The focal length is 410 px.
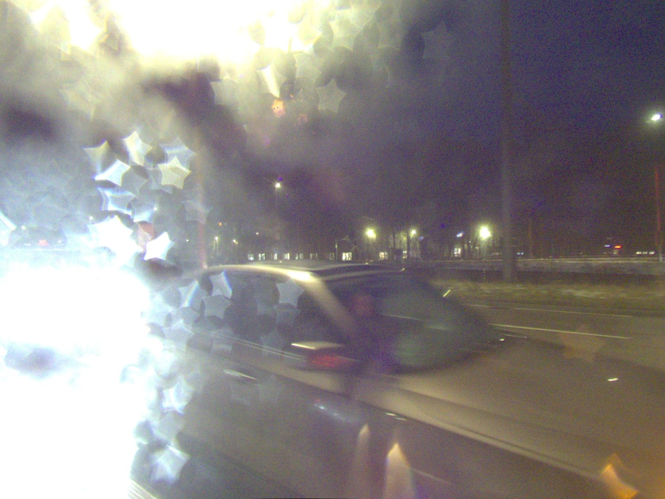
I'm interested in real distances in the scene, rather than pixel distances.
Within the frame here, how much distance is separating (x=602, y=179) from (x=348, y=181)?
33.8 m

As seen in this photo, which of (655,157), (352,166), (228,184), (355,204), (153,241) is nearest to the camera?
(153,241)

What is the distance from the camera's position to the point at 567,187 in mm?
44380

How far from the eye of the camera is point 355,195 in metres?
65.4

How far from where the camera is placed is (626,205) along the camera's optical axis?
46.9 meters

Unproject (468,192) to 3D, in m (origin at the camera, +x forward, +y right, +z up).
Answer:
(53.98, 17.20, 7.00)

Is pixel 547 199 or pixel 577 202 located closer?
pixel 577 202

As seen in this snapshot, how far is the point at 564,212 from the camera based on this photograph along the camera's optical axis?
151 feet

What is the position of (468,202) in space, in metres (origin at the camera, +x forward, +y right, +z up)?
(54.05, 17.21, 5.78)

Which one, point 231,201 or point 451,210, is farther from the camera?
point 231,201

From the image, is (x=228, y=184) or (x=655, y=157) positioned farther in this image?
(x=228, y=184)

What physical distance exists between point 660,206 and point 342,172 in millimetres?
38329

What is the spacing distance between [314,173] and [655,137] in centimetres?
3993

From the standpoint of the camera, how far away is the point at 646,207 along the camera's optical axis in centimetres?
4455

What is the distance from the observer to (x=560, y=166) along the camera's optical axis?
4799 cm

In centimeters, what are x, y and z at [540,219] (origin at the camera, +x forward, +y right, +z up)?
(4960, 2396, 330)

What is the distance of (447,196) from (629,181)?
18.7 m

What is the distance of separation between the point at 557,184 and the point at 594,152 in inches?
305

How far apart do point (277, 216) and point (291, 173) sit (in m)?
8.59

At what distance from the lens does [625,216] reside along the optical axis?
43165 millimetres

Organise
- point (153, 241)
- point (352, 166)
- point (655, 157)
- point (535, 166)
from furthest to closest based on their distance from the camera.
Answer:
point (352, 166) → point (655, 157) → point (535, 166) → point (153, 241)

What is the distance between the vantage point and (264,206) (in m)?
68.1

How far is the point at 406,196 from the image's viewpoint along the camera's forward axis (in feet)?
170
